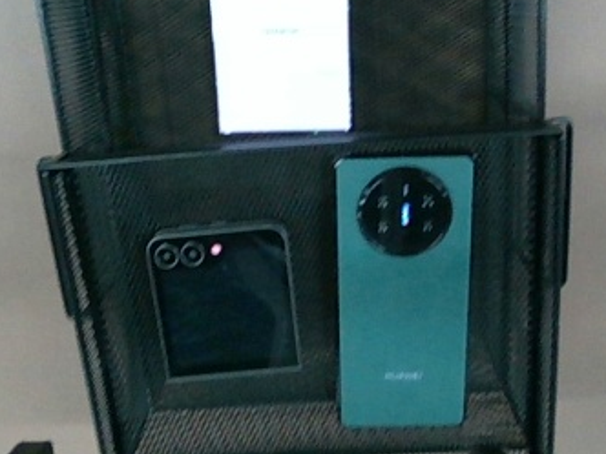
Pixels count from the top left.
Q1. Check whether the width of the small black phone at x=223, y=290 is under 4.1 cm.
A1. no

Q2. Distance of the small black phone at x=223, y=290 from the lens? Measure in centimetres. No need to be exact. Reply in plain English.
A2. The small black phone at x=223, y=290 sits about 37 cm away.

